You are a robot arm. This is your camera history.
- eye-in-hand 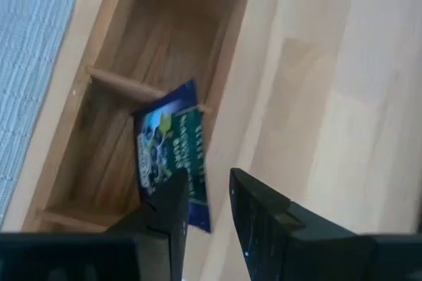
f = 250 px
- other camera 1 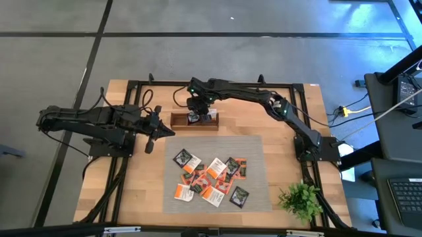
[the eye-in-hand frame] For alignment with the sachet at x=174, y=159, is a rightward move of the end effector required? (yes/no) no
